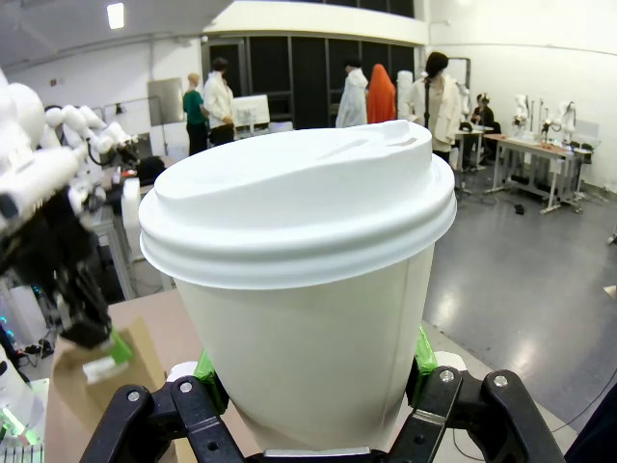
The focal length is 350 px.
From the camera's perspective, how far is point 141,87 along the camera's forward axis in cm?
525.7

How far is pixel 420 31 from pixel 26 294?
887.4 centimetres

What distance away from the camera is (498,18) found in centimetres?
519.4

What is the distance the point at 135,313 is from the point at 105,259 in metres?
2.052

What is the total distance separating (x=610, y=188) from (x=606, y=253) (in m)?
3.062

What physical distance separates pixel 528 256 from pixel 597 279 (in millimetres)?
725

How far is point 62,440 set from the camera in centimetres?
43.8

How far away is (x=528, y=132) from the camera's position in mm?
3996

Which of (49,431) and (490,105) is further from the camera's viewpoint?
(490,105)

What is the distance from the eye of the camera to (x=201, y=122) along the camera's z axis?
14.336ft

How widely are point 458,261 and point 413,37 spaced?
6.672 metres

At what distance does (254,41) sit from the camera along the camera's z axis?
587.8 centimetres

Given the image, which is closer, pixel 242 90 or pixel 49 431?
pixel 49 431

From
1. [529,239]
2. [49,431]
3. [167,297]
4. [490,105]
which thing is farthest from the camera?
[490,105]

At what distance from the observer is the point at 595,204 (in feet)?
13.131

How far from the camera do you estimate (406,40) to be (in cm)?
710.5

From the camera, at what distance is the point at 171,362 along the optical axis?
2.136ft

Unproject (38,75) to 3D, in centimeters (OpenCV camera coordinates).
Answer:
(-457.3, -275.8, 416.9)

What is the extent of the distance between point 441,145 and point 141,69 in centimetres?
506.6

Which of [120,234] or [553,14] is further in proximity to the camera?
[553,14]

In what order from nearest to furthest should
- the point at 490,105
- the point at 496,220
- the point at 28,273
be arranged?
the point at 28,273
the point at 496,220
the point at 490,105

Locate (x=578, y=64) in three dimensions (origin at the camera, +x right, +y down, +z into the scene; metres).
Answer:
(4.607, -2.983, 4.138)

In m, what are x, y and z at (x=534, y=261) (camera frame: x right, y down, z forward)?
(2.040, 0.206, 2.722)
